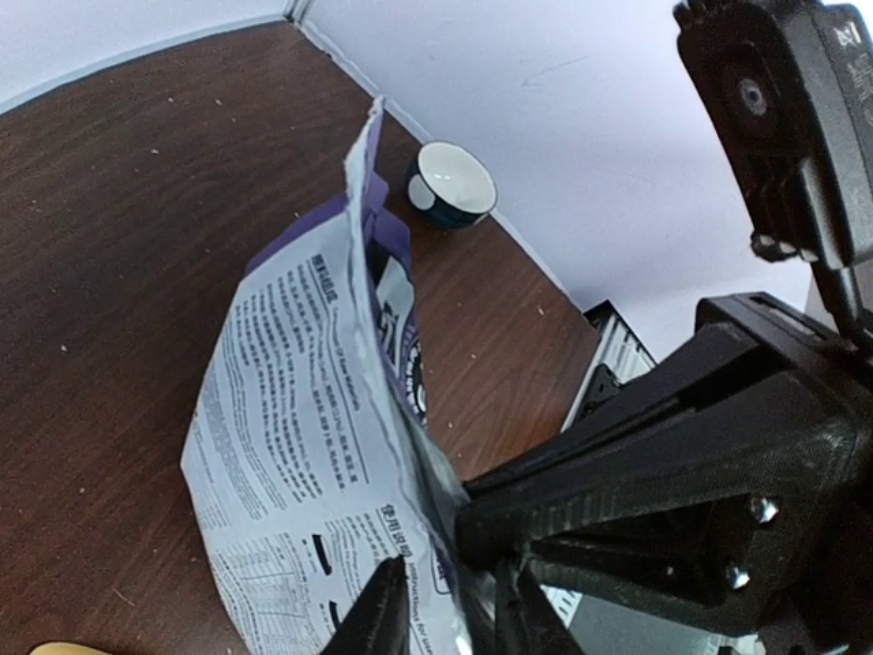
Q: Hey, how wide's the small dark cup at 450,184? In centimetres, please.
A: 10cm wide.
